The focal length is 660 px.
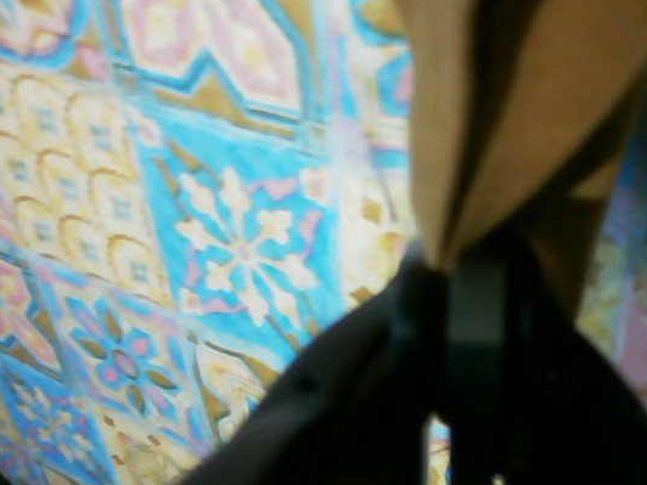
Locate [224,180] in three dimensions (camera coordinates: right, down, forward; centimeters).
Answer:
(-3.2, -2.0, 24.3)

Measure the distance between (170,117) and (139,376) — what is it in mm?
151

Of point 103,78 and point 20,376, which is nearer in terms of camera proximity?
point 103,78

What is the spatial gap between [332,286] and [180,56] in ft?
0.28

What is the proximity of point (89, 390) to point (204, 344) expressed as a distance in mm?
119

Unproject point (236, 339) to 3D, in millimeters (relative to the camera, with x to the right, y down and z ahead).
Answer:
(-34, 41, 282)

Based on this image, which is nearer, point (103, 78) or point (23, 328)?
point (103, 78)

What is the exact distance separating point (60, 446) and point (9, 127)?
22.6 centimetres

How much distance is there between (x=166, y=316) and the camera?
0.31 m

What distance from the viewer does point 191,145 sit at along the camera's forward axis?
24.6 cm

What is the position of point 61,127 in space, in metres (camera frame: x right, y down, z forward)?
(-0.096, -0.042, 0.286)

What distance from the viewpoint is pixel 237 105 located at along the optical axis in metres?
0.23

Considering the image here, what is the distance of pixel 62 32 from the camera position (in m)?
0.26

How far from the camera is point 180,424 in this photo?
1.128 feet

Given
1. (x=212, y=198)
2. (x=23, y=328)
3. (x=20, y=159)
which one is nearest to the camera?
(x=212, y=198)

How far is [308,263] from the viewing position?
23.6 centimetres

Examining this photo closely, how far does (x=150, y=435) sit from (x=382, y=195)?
0.749 ft

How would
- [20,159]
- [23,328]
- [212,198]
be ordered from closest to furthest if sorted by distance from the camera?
1. [212,198]
2. [20,159]
3. [23,328]

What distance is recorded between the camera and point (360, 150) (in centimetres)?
20.2

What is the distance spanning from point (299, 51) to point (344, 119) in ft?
0.07

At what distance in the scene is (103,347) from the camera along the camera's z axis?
1.151 ft

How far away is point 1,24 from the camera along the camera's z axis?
278 millimetres
